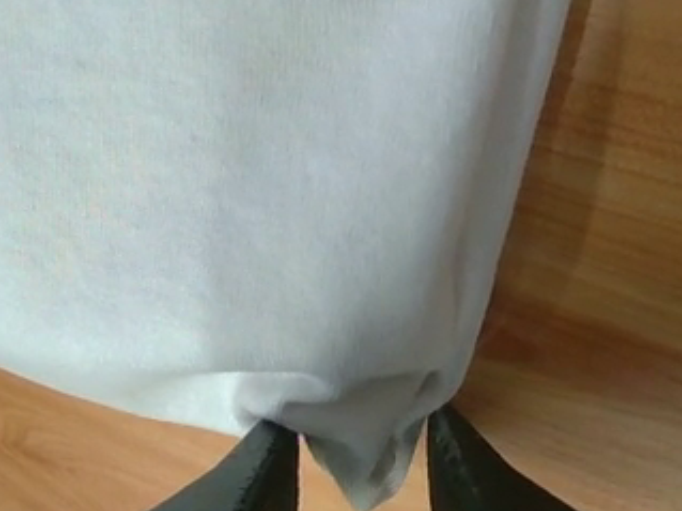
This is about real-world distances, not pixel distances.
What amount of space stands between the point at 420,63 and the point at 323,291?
0.035 metres

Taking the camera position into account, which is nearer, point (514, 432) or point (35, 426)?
point (514, 432)

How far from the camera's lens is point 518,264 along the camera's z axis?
125mm

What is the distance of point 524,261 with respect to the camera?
0.125 meters

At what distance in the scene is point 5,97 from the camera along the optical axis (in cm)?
12.9

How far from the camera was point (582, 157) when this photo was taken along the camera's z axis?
113 millimetres

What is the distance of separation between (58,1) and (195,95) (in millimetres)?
24

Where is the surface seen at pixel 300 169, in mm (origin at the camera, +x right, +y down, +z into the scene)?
(-5, -12, 115)

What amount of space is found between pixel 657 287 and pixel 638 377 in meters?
0.016

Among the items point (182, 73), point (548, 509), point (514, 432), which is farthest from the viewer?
point (514, 432)

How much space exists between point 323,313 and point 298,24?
4.0 cm

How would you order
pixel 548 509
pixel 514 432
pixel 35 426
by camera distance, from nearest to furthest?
pixel 548 509 < pixel 514 432 < pixel 35 426

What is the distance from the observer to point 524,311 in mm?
129

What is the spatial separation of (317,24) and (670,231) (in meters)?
0.055

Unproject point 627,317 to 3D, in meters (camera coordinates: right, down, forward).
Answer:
(0.042, 0.009, 0.121)

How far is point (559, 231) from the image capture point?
0.120 m

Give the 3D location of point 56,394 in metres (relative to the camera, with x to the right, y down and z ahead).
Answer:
(-0.069, 0.034, 0.202)

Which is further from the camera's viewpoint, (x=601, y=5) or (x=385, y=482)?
(x=385, y=482)

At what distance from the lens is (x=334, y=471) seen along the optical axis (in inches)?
5.57

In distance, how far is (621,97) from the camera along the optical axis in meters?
0.107

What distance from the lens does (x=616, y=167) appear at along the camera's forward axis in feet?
0.365

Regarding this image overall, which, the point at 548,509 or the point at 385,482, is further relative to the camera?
the point at 385,482

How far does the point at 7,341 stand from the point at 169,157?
53 mm
